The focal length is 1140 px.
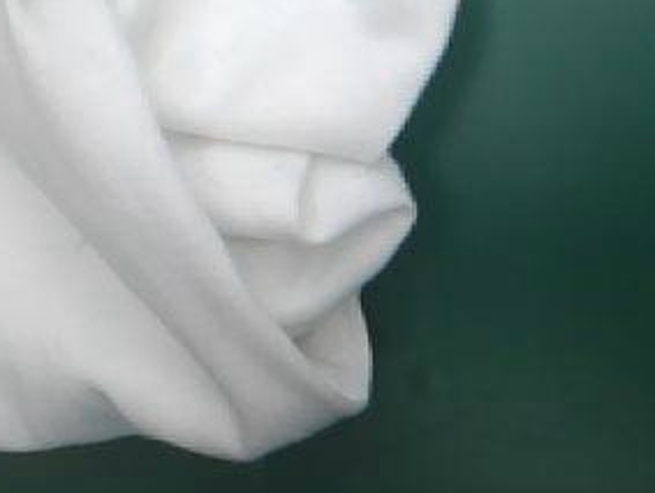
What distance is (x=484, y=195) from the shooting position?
0.202 metres

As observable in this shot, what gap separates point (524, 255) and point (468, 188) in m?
0.015

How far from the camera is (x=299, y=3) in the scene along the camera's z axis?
0.191 metres

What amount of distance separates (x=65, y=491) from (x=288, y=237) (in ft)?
0.274

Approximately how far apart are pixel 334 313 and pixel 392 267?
1.4 centimetres

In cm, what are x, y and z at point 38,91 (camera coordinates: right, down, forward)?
(-4.4, -2.4, 17.3)

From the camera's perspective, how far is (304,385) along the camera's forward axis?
0.187 metres

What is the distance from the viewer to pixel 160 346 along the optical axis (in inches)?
7.80

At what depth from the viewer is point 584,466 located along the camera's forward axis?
204 millimetres

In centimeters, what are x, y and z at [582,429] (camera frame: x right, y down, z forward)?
(4.3, 3.1, 20.3)

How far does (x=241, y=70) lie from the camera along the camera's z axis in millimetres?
189

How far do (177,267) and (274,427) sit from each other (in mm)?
34

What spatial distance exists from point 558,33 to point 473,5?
0.016m

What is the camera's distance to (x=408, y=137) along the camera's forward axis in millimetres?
205

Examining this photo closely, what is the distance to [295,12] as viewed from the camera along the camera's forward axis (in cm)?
19.1

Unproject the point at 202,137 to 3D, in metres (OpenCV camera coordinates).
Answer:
(-0.021, -0.018, 0.188)

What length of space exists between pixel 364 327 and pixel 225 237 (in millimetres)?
32

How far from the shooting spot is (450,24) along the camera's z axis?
186mm
